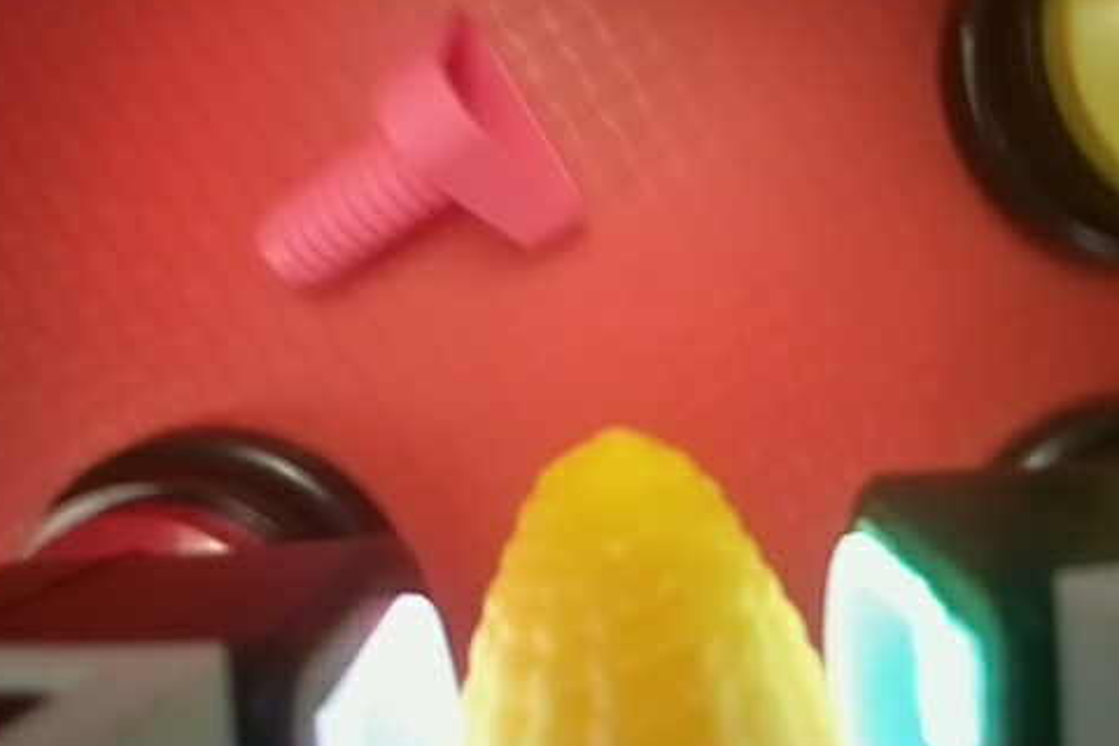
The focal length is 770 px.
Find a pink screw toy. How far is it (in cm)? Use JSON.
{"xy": [460, 143], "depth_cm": 12.3}
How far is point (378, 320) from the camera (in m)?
0.164
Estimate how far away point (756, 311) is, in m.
0.168
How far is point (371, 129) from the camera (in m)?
0.161
